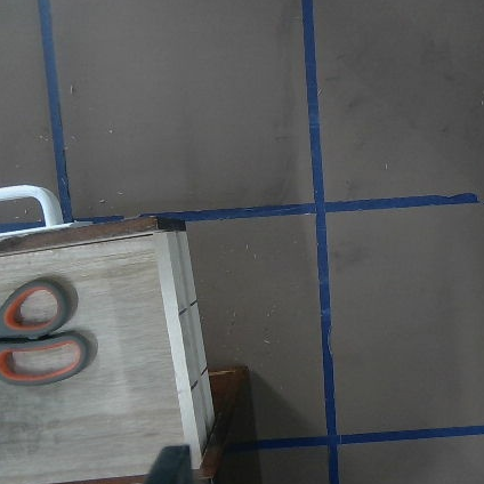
Ignoring sideways offset, the scissors at (15, 346) are ahead of the fingertips along the approach axis by 22.7 cm.
Seen from the wrist camera, the scissors at (15, 346) are offset from the fingertips by 23.2 cm left.
